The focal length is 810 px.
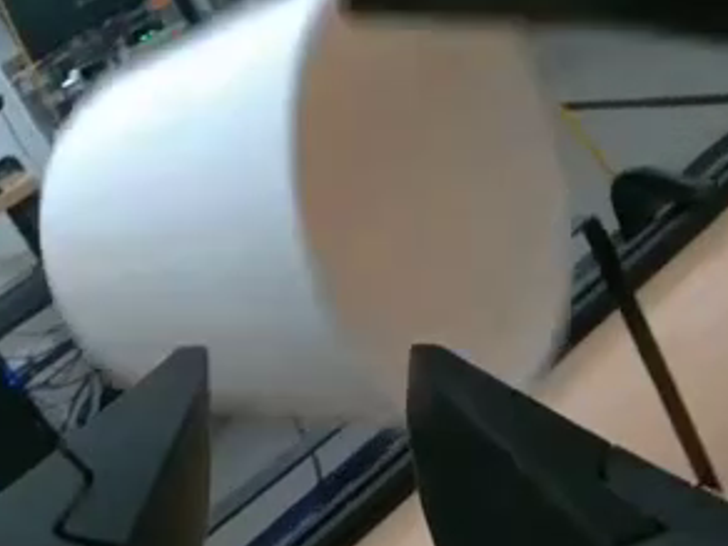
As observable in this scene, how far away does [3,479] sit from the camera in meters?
2.13

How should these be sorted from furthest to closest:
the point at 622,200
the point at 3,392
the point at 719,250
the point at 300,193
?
1. the point at 3,392
2. the point at 622,200
3. the point at 719,250
4. the point at 300,193

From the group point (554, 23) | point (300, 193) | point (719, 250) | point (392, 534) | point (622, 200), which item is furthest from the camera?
point (622, 200)

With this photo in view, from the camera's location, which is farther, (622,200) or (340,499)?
(622,200)

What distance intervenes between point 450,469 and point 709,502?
2.9 centimetres

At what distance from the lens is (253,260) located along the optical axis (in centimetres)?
11.8

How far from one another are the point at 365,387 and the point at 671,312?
47.2cm

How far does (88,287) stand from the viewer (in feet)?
0.47

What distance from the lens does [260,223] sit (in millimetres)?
115

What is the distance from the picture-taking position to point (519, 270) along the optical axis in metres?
0.17

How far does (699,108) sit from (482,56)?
2980 mm

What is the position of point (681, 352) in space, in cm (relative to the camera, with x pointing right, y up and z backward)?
(18.7, -4.7, -51.9)

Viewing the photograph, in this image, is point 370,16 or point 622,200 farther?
point 622,200

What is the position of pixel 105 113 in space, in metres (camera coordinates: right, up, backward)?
(-0.049, 0.030, -0.148)

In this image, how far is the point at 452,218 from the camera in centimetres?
16.7

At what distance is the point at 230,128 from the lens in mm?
120

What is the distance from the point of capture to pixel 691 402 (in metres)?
0.48

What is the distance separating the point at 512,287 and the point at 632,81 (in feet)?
11.28

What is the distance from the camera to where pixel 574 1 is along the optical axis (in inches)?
5.09

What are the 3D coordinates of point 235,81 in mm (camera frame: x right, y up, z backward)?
(-20, 30, -122)

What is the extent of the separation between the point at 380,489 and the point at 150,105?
39.4cm

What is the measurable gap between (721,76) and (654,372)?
118.99 inches

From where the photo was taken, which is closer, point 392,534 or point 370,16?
point 370,16
